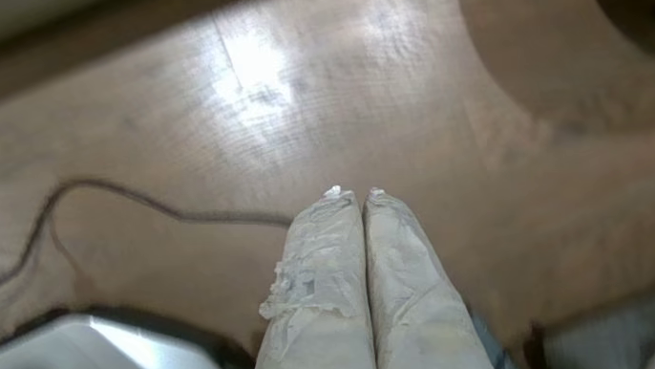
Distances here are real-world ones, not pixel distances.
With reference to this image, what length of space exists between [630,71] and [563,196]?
214mm

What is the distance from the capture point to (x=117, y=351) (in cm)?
68.9

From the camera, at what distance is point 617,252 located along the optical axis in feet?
3.210

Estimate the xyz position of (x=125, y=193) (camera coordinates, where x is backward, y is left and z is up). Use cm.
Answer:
(-91.0, 30.1, -1.5)

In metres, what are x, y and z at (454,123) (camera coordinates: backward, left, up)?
(-0.947, -0.189, 0.088)

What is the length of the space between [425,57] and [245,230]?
37.0 centimetres

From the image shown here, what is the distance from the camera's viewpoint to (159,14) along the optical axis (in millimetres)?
910

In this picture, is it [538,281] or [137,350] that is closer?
[137,350]

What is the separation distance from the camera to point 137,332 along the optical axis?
2.268 feet

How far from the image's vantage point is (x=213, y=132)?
3.019ft

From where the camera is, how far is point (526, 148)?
3.140 ft

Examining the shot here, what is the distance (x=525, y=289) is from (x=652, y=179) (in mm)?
261

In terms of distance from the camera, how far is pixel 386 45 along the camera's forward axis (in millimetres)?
935

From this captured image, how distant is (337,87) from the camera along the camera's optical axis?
93.3 cm

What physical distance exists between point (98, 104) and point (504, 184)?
619mm
